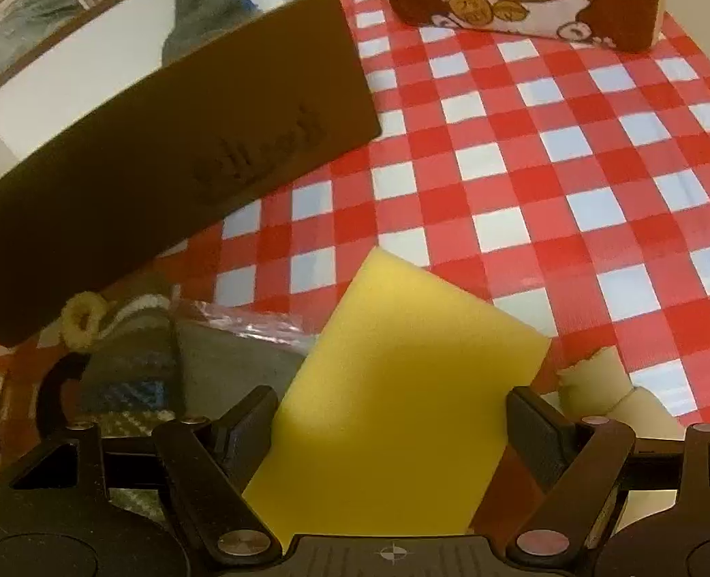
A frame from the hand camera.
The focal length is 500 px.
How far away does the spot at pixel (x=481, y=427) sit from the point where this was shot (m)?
Maybe 0.13 m.

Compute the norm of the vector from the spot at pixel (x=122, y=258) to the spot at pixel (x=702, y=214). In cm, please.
About 37 cm apart.

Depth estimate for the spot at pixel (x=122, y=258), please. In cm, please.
33 cm or so.

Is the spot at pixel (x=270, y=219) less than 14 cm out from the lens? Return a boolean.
false

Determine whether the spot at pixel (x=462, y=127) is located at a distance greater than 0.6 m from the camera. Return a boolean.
false

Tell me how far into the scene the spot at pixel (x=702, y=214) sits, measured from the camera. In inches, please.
The camera is 9 in from the spot at pixel (x=702, y=214).

